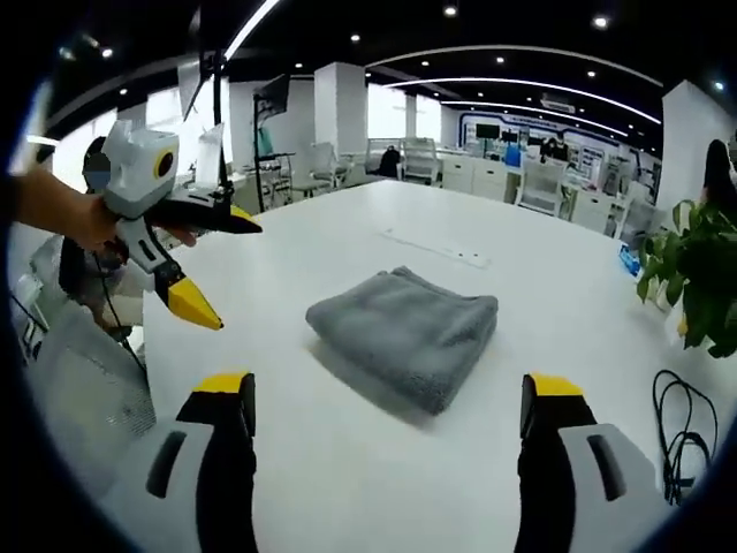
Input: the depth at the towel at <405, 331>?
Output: Roughly 26.9 centimeters
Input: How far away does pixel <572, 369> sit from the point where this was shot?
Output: Roughly 22.7 centimeters
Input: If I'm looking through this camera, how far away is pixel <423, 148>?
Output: Roughly 272.4 centimeters
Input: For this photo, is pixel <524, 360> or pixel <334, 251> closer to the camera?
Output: Pixel <524, 360>
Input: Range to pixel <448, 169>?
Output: Roughly 268.4 centimeters
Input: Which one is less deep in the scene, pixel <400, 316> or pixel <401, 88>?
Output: Pixel <400, 316>
